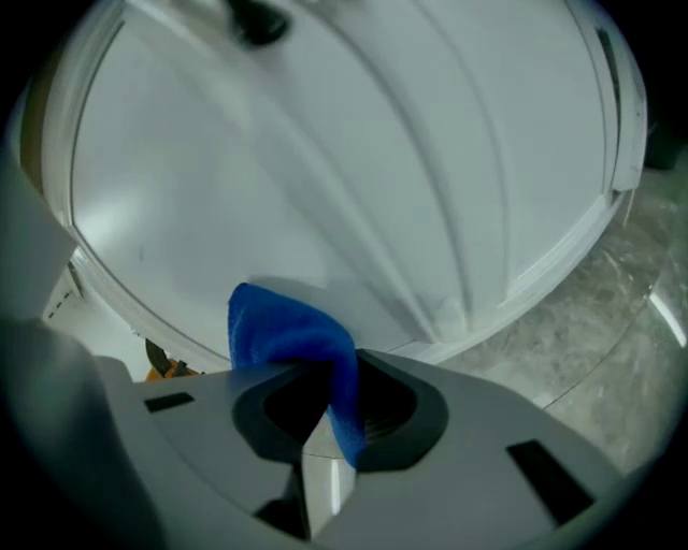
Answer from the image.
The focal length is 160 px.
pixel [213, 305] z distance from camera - 10 cm
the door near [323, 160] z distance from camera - 6 cm
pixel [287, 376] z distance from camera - 6 cm
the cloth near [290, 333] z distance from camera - 9 cm
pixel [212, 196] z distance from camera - 6 cm
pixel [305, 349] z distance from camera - 9 cm
